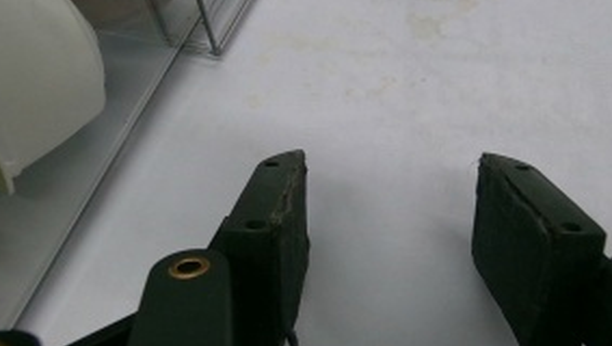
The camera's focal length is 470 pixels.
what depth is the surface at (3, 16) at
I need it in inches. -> 3.8 inches
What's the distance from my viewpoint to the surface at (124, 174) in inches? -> 5.1 inches
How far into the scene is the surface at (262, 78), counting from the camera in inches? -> 5.6 inches
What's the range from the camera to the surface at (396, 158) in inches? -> 4.3 inches
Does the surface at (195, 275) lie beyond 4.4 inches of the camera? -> no
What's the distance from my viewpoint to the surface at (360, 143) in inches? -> 4.5 inches
